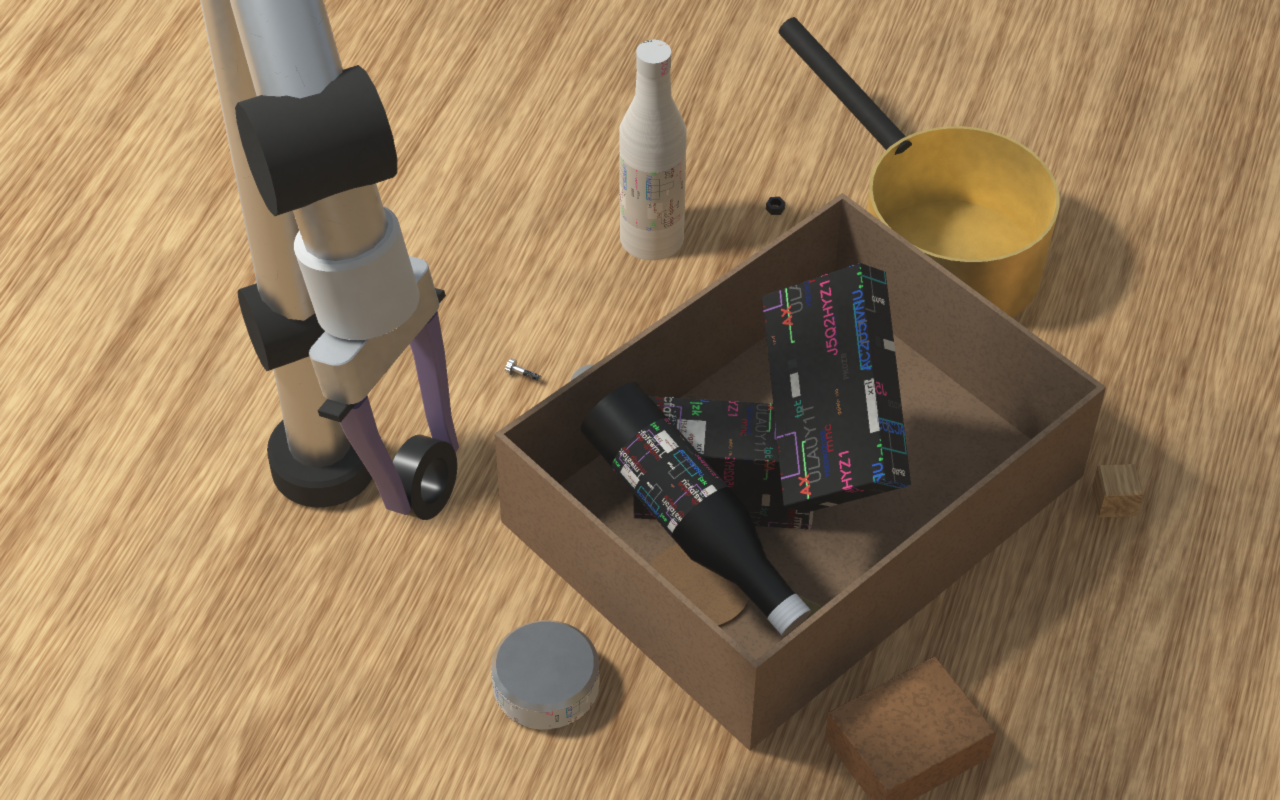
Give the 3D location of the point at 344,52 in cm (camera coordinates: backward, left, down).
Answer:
(-226.0, 29.8, -35.1)

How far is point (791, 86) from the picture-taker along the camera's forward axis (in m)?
2.230

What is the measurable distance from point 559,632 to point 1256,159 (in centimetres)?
87.2

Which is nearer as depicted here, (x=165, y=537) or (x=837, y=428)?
(x=837, y=428)

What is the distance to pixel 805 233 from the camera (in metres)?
1.955

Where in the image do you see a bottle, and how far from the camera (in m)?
[652,160], 1.980 m

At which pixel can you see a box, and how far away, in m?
[835,389], 1.765 m

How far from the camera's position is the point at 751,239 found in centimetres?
209.8

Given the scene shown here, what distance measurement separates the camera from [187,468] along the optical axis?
192.6 centimetres

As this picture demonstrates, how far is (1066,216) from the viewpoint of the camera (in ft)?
6.948

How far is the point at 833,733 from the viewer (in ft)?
5.696

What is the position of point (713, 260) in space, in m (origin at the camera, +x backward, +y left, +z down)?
(-2.081, -0.068, -0.130)

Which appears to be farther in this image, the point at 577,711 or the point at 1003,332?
the point at 1003,332

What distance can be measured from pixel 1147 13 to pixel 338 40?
2.716 feet

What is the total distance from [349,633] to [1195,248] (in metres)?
0.868

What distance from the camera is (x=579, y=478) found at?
1916 millimetres

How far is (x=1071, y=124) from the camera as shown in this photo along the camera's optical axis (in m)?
2.197

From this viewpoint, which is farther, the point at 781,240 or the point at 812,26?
the point at 812,26

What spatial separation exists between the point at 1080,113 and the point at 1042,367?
43.0 cm
